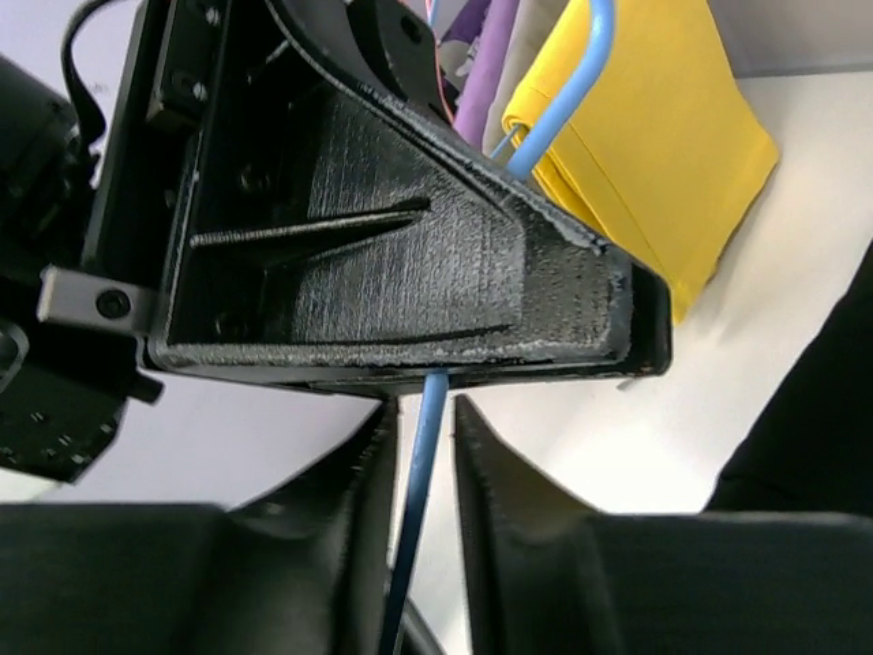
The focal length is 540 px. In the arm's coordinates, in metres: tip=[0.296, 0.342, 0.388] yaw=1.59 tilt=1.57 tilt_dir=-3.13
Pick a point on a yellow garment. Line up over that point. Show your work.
Yellow garment: at (662, 160)
Going straight down, the gripper lands at: (423, 404)
Offset right in the image ≈ 0.068 m
Offset up in the image ≈ 0.304 m
Image right, in the arm's axes = (cos(yaw), sin(yaw)) = (cos(1.59), sin(1.59)) = (-0.019, 1.000)
Image up, in the arm's axes = (-sin(yaw), cos(yaw)) = (-1.000, -0.019)
Move = offset right × image right + offset up × image up = 0.068 × (-0.019, 1.000) + 0.304 × (-1.000, -0.019) = (-0.305, 0.062) m
Target = tip + move = (0.296, 0.342) + (-0.305, 0.062) = (-0.009, 0.404) m
Length of the move = √((-0.305)² + 0.062²) = 0.311 m
Lined up already (within 0.02 m)? 0.311 ≥ 0.02, so no
